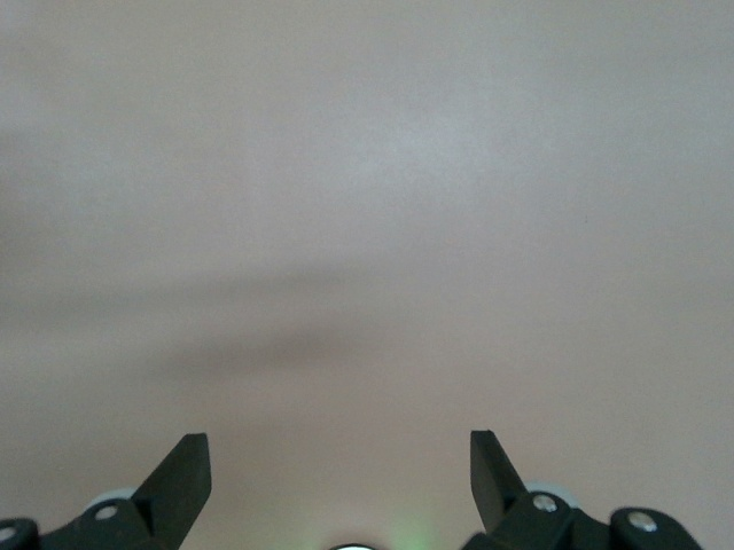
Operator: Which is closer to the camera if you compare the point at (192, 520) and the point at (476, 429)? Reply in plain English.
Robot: Closer: the point at (192, 520)
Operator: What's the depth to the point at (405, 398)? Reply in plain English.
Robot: Close to 67.0 cm.
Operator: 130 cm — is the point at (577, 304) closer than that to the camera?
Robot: Yes.
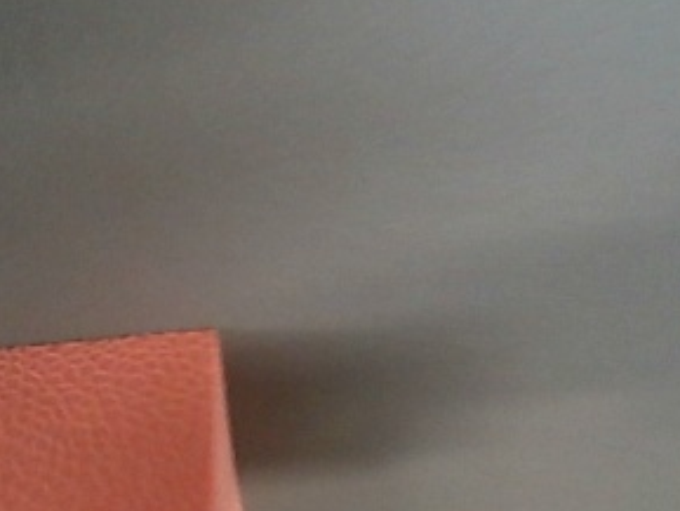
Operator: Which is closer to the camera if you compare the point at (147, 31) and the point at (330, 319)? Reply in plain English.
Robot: Closer: the point at (147, 31)
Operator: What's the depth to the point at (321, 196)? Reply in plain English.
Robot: Close to 18.2 cm.
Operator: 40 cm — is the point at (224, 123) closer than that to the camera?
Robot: Yes.
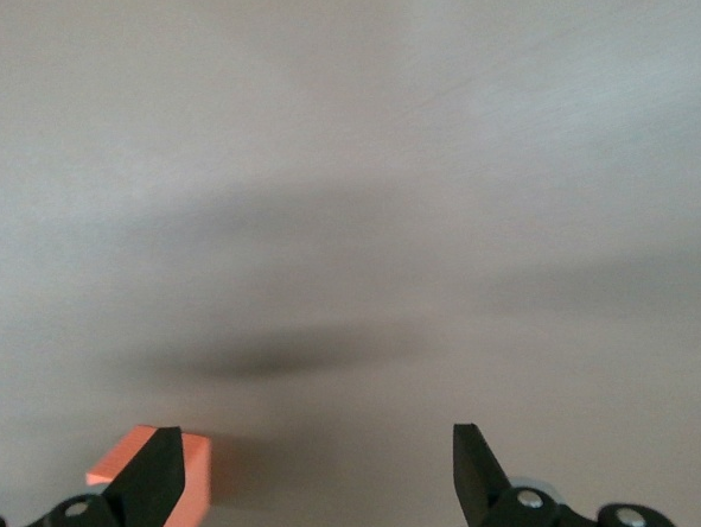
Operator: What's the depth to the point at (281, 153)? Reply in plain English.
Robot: Close to 28.7 cm.
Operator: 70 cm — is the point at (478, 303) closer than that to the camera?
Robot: Yes.
